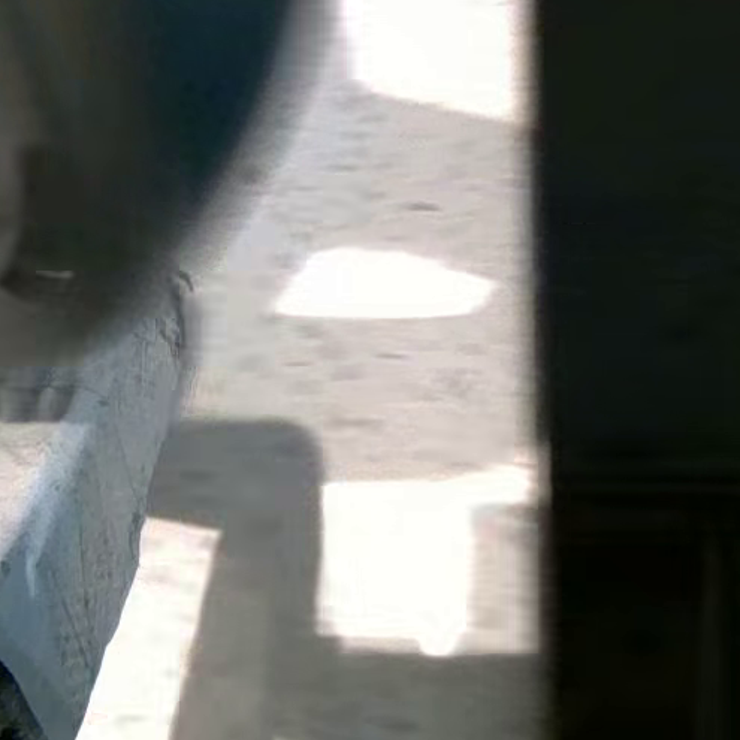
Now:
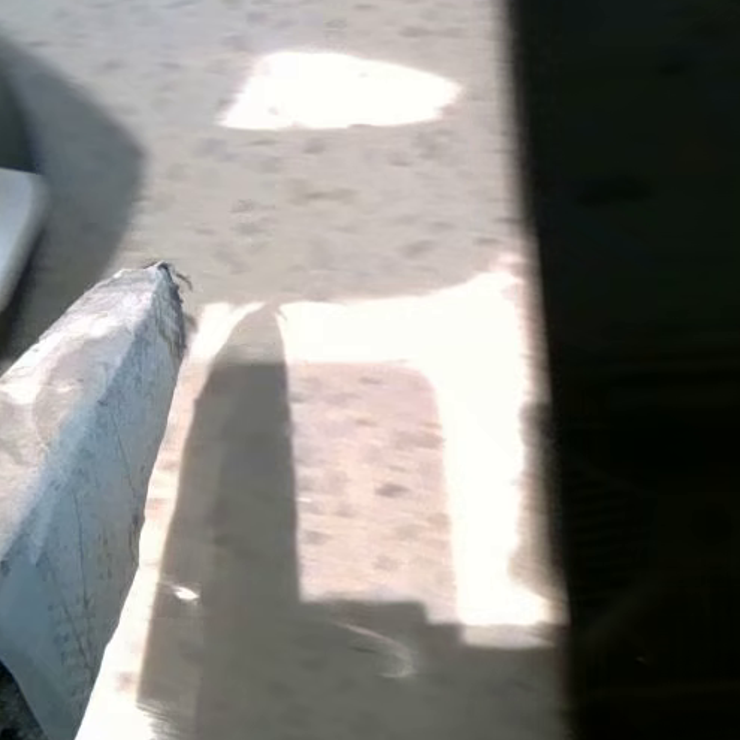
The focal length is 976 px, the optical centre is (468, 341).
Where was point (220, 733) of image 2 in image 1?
out of view
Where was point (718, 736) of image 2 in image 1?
out of view
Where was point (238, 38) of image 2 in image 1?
[284, 256]
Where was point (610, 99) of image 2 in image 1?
[619, 357]
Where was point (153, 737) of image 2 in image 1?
out of view
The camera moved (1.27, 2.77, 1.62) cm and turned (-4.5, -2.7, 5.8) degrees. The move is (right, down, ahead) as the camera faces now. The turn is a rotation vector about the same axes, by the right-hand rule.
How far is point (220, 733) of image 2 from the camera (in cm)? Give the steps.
Match in image 1: out of view, so can't triangulate
Estimated depth: about 13.2 cm
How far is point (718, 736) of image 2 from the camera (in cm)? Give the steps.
Match in image 1: out of view, so can't triangulate
Estimated depth: about 12.7 cm
